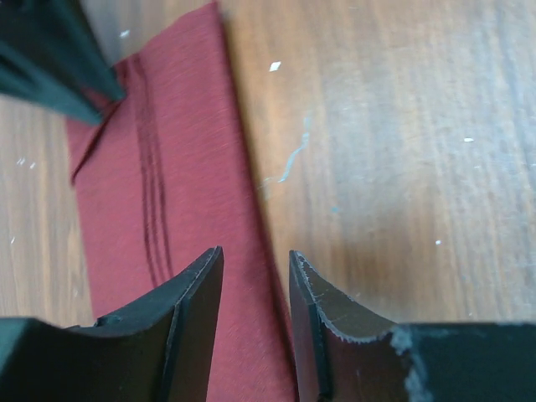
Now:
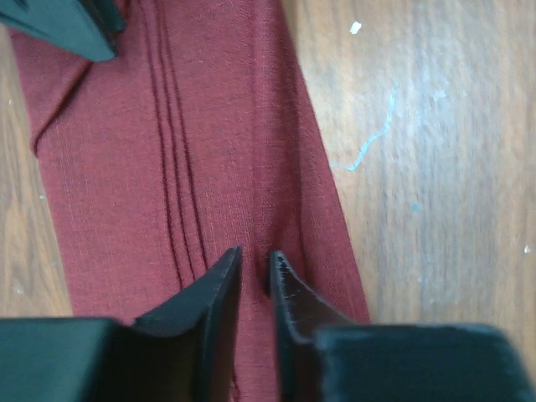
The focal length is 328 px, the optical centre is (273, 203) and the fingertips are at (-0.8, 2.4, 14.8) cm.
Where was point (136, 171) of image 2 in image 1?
[130, 199]
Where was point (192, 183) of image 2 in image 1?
[165, 207]
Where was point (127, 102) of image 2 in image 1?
[126, 149]
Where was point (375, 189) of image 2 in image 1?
[300, 196]
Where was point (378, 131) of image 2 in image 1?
[298, 146]
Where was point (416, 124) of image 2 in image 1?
[327, 136]
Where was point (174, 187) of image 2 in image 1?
[151, 210]
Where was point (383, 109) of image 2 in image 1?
[300, 127]
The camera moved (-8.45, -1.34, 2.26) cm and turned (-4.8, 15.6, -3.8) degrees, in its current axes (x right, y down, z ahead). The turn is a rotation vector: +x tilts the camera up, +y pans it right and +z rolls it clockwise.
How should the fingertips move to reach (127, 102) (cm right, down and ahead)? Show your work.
Same point in image 1: (126, 149)
Lens distortion: small
With the camera's turn undone = (126, 149) rotated by (4.8, -15.6, 3.8) degrees = (2, 92)
Disparity in x = 2 - 127 = -125 px
Pixels from centre = 2 - 273 = -271 px
Depth = (focal length * move right - pixels from centre * move ahead) / disparity = (328 * (-8.45) - (-271) * 2.26) / (-125) = (-2771.6 - (-612.46)) / (-125) = -2159.14 / (-125) = 17.3 cm
Right of the camera = (x - centre x) * depth / focal length = (127 - 273) * 17.3 / 328 = -7.7 cm
Down from the camera = (y - centre y) * depth / focal length = (102 - 203) * 17.3 / 328 = -5.3 cm
Offset = (right, down, depth) - fingertips = (-7.7, -5.3, 17.3) - (-0.8, 2.4, 14.8) = (-6.9, -7.7, 2.5) cm
Would closing now pinch that exact spot? no
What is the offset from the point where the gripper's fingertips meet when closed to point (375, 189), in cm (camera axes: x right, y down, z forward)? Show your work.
Same point in image 1: (300, 196)
Lens distortion: small
With the camera's turn undone = (300, 196) rotated by (4.8, -15.6, 3.8) degrees = (211, 167)
Disparity in x = 211 - 375 = -164 px
Pixels from centre = 211 - 273 = -62 px
Depth = (focal length * move right - pixels from centre * move ahead) / disparity = (328 * (-8.45) - (-62) * 2.26) / (-164) = (-2771.6 - (-140.12)) / (-164) = -2631.48 / (-164) = 16.0 cm
Right of the camera = (x - centre x) * depth / focal length = (375 - 273) * 16.0 / 328 = 5.0 cm
Down from the camera = (y - centre y) * depth / focal length = (189 - 203) * 16.0 / 328 = -0.7 cm
Offset = (right, down, depth) - fingertips = (5.0, -0.7, 16.0) - (-0.8, 2.4, 14.8) = (5.8, -3.1, 1.2) cm
Would closing now pinch that exact spot? no
